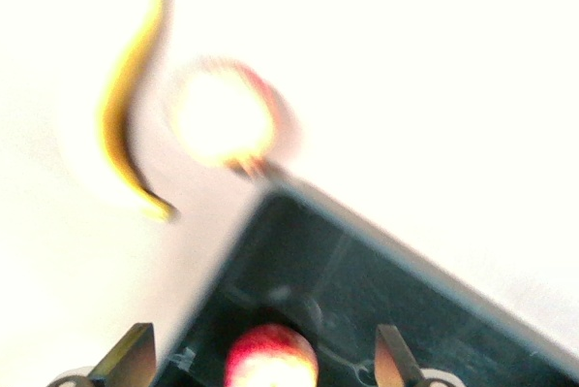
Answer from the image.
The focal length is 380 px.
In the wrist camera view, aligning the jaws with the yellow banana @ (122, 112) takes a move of 13.3 centimetres to the left and 12.5 centimetres up.
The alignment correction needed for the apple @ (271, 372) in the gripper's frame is 0.3 centimetres to the left and 7.9 centimetres down.
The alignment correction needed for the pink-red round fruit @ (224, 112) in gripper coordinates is 3.1 centimetres to the left and 11.3 centimetres up.
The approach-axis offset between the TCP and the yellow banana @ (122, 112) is 16.9 centimetres.
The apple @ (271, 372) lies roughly 14.1 centimetres from the fingertips.
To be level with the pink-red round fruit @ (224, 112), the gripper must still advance 8.8 centimetres.
